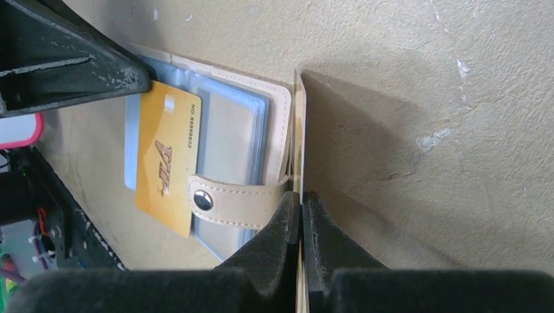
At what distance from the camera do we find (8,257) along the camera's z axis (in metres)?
0.739

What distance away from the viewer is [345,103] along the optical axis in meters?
0.153

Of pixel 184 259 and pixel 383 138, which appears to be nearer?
pixel 383 138

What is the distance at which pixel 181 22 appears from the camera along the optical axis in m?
0.225

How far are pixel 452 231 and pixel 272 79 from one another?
10.0 centimetres

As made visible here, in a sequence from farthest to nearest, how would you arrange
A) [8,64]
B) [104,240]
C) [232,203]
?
[104,240] → [8,64] → [232,203]

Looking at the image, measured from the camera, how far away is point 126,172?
0.987 ft

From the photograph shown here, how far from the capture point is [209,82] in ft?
0.688

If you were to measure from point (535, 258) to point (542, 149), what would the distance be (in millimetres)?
34

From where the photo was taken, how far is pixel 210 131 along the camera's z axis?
0.690ft

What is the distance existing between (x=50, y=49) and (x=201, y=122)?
0.096 m

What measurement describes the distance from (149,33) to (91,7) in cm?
9.1

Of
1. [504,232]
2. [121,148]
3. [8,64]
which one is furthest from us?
[121,148]

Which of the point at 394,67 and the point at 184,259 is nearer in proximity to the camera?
the point at 394,67

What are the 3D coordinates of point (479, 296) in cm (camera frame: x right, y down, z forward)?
(1.7, 1.2, 3.1)

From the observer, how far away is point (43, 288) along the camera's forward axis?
34 millimetres

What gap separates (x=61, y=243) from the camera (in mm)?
456

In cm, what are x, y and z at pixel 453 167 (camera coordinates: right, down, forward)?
(5.9, 0.4, 12.6)

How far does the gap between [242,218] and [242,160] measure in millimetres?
36

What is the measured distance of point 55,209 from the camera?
0.448m

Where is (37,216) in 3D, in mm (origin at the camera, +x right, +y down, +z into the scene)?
(-287, 72, 493)

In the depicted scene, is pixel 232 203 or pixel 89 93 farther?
pixel 89 93
